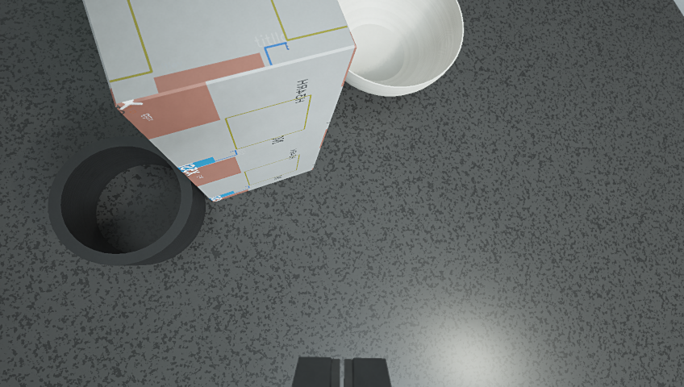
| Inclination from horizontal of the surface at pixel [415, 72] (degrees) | 41 |
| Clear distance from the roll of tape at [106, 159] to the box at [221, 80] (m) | 0.005 |
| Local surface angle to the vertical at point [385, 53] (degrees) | 90 |
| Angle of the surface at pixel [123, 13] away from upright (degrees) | 90 |
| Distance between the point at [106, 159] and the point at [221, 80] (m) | 0.188 |
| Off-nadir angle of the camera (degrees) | 15 |
